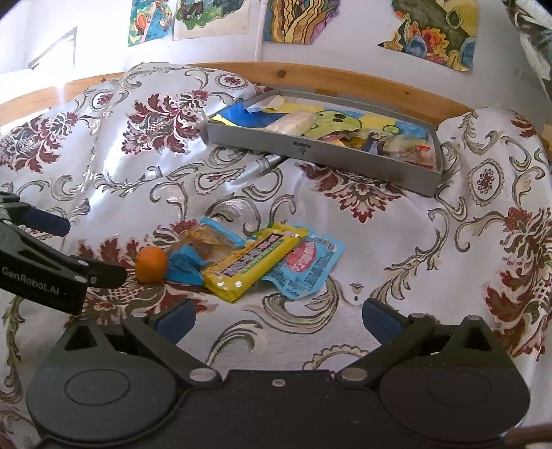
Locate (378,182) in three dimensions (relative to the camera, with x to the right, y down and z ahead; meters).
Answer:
(0.122, -0.069, 0.295)

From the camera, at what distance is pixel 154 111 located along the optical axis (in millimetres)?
380

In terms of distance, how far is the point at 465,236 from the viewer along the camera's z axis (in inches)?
9.22

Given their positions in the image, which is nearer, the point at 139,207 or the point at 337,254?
the point at 337,254

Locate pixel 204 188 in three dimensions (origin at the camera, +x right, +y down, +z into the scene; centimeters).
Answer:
(-8.9, -6.0, 29.5)

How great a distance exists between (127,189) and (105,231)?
7.9 cm

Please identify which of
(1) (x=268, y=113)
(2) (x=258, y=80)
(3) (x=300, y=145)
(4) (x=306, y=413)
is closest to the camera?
(4) (x=306, y=413)

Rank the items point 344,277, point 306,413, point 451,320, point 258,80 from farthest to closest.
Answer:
1. point 258,80
2. point 344,277
3. point 451,320
4. point 306,413

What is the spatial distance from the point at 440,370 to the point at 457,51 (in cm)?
67.9

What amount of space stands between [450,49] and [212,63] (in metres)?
0.587

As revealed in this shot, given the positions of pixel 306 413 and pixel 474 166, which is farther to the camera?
pixel 474 166

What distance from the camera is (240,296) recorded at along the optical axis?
20.3cm

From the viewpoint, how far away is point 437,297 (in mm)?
195

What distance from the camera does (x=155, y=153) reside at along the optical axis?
34.4cm

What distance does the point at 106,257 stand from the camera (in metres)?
0.226

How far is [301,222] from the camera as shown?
0.281 m

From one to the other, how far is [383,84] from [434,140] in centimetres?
18.0

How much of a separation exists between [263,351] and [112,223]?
9.21 inches

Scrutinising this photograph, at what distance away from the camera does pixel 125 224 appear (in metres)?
0.269

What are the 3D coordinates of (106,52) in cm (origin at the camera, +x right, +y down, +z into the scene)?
(-68.7, -74.0, 64.8)

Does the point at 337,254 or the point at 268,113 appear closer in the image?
the point at 337,254

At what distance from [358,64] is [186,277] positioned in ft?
1.904

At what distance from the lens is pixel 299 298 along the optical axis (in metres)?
0.207
